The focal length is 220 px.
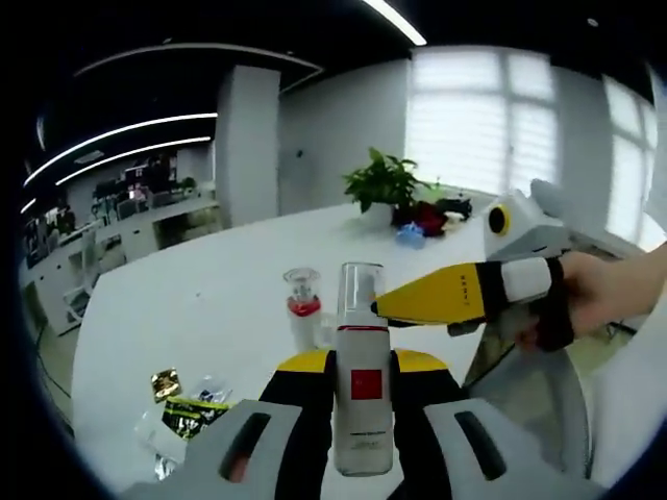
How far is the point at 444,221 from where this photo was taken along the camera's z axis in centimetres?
109.8

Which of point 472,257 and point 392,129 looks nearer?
point 472,257

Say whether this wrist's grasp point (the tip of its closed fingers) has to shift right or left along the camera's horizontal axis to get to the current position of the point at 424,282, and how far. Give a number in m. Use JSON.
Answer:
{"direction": "right", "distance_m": 0.037}

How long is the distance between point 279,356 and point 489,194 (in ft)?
7.241

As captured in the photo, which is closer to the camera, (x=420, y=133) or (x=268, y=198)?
(x=420, y=133)

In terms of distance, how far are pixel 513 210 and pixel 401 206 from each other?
89.8 cm

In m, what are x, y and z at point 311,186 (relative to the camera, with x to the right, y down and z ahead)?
(-0.650, -1.026, 3.093)

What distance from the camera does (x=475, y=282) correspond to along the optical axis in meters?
0.101

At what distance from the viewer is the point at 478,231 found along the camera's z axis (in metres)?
1.099

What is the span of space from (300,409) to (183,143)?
6367 mm

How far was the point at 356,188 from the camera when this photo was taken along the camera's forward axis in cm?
101.5

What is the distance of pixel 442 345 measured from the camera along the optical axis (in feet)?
1.196

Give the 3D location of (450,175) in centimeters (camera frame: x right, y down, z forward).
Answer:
(98.4, -83.7, 201.8)

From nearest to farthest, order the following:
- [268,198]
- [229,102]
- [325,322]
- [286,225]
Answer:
[325,322]
[286,225]
[229,102]
[268,198]

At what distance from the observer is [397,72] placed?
6.143 feet

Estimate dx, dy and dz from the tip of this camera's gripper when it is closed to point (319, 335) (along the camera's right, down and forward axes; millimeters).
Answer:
(-40, 43, 122)

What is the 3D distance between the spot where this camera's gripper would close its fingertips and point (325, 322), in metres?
0.136

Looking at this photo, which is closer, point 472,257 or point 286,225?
point 472,257

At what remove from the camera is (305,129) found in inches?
111.70

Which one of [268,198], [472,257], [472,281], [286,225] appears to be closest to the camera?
[472,281]

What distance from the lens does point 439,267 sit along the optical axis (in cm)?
67.7

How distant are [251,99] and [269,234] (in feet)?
7.510

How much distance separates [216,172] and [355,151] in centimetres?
189.6

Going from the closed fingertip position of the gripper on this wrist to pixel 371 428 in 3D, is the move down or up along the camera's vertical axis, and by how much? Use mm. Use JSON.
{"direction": "down", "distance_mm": 32}

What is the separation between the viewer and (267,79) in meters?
1.979

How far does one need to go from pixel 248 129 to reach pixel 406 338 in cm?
282.4

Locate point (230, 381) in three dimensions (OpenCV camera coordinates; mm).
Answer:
(-197, 198, 267)
